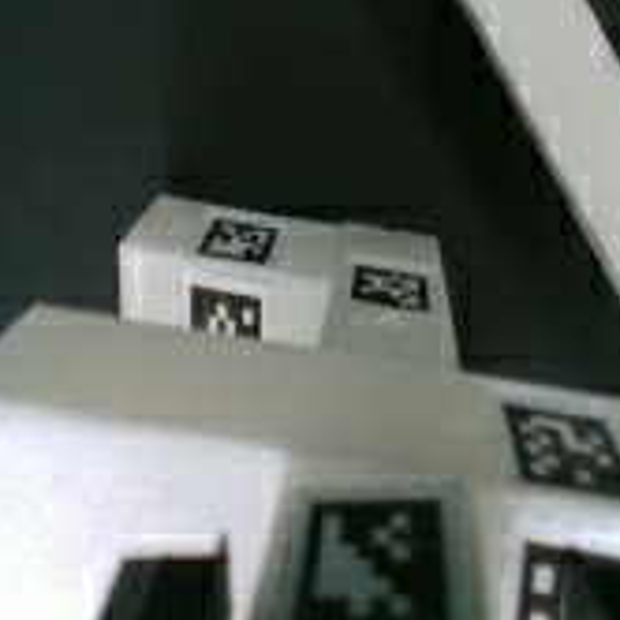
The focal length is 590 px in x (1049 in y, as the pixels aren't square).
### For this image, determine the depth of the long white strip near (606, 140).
14.6 cm

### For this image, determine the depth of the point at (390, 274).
16.1 cm

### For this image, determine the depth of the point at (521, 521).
9.0 cm

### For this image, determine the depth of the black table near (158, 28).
19.2 cm

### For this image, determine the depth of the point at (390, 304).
14.9 cm

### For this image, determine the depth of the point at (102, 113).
19.9 cm

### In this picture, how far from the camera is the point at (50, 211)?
20.6 cm

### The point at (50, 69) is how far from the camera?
19.9 cm

